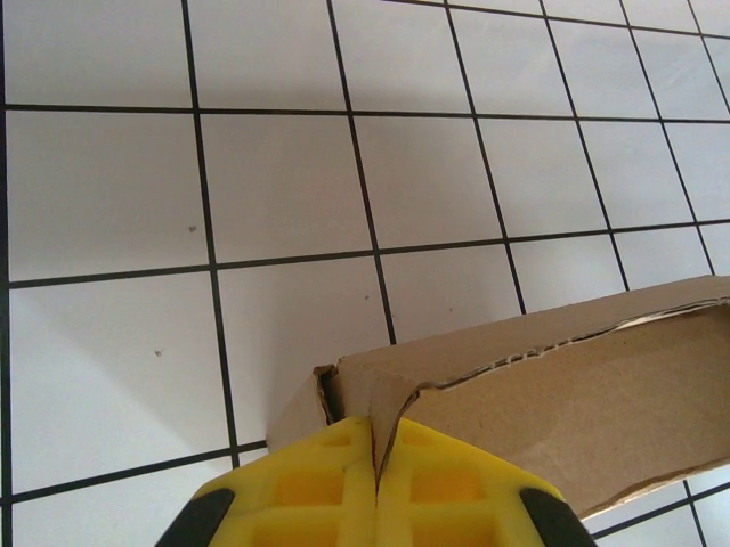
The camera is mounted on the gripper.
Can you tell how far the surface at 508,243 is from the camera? Approximately 32.2 centimetres
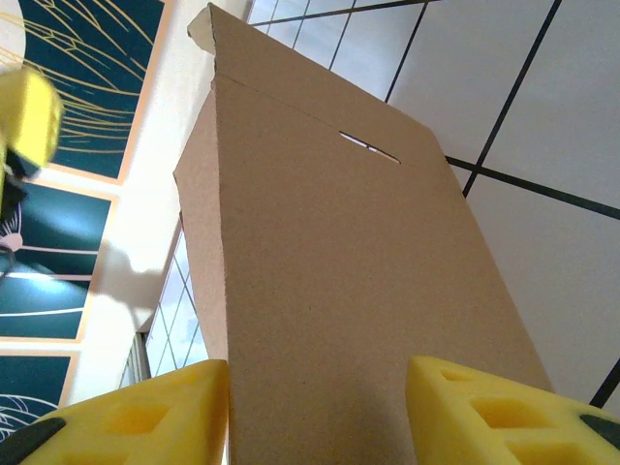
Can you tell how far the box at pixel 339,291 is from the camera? Approximately 11.2 centimetres
